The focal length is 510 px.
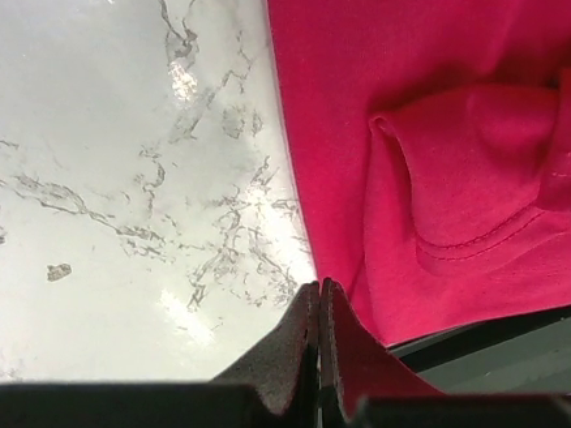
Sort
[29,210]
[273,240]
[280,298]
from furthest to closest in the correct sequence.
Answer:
[280,298], [273,240], [29,210]

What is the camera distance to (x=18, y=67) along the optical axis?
0.467 feet

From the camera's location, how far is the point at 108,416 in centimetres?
3.3

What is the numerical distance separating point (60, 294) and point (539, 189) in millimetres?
181

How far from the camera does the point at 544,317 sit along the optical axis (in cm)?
28.7

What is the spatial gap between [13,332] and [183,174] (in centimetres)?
10.8

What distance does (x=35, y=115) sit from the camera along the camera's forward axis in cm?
15.2

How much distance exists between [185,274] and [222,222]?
0.104 feet

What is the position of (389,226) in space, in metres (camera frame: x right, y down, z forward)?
(0.039, 0.005, 0.190)

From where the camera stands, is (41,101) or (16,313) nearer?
(41,101)

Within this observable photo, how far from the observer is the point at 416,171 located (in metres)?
0.162

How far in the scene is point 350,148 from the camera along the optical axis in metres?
0.171

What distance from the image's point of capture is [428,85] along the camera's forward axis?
15.8cm

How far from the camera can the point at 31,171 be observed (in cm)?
16.5

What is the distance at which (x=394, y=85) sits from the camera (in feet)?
0.512

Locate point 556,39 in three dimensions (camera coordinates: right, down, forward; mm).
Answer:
(83, -54, 152)

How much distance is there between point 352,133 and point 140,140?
0.067m

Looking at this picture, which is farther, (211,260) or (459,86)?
(211,260)

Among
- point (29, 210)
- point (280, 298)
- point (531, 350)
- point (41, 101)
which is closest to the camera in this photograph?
point (41, 101)

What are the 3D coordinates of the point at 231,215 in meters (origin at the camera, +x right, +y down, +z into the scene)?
(-0.020, 0.001, 0.192)

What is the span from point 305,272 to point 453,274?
6.2 cm

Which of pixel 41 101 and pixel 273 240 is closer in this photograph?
pixel 41 101

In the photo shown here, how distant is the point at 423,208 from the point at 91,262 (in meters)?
0.124
